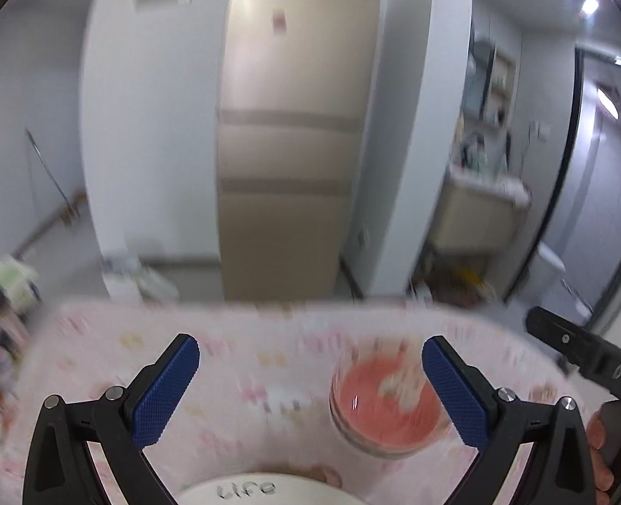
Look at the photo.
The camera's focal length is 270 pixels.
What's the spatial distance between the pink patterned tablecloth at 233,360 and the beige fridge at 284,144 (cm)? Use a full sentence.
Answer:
Measured point to point, the pink patterned tablecloth at 233,360 and the beige fridge at 284,144 are 74.0 cm apart.
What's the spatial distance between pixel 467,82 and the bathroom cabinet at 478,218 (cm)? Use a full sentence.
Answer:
Measured point to point, pixel 467,82 and the bathroom cabinet at 478,218 are 91.4 cm apart.
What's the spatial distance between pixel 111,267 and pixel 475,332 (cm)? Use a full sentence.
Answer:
Measured point to point, pixel 111,267 and pixel 475,332 are 159.9 cm apart.
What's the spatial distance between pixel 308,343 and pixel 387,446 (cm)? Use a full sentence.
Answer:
Measured point to point, pixel 308,343 and pixel 387,446 are 19.9 cm apart.
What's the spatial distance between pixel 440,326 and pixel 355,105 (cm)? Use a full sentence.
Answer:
Measured point to point, pixel 440,326 and pixel 355,105 are 76.1 cm apart.
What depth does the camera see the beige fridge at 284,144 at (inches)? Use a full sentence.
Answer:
The depth of the beige fridge at 284,144 is 33.3 in.
